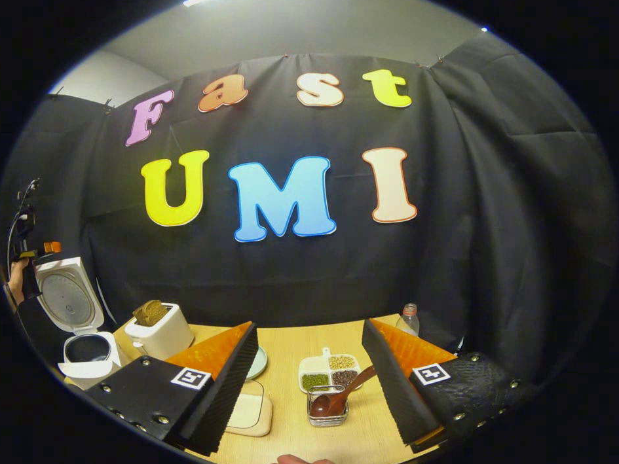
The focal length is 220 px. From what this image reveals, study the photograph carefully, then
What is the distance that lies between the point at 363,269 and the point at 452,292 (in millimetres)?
401

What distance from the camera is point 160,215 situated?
2.174 feet

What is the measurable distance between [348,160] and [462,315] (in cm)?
84.9

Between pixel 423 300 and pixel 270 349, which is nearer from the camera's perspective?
pixel 270 349

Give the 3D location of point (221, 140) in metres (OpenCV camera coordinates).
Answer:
(-0.332, -0.398, 0.682)

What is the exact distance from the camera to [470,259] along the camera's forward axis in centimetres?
64.2

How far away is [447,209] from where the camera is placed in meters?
0.68

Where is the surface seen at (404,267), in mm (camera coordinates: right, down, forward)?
(357, 149, 724)

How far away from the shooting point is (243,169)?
27.18 inches

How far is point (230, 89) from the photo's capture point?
67.4 cm

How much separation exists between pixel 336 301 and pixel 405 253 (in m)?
0.32

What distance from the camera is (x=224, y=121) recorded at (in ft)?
2.23

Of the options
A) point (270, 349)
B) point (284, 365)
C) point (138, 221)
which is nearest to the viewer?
point (284, 365)

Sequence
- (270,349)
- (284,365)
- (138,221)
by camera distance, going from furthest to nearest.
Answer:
(138,221) > (270,349) > (284,365)

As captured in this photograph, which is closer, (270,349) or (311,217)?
(270,349)

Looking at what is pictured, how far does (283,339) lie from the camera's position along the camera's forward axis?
0.60 metres

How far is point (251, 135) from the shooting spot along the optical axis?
27.17 inches

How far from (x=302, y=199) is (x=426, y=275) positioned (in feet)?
1.86

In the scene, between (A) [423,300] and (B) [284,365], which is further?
(A) [423,300]

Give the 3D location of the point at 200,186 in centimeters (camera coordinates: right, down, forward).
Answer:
(-39.7, -19.0, 68.3)

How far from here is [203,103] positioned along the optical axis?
2.177 ft

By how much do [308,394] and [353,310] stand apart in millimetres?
427

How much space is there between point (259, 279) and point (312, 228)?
0.28 metres
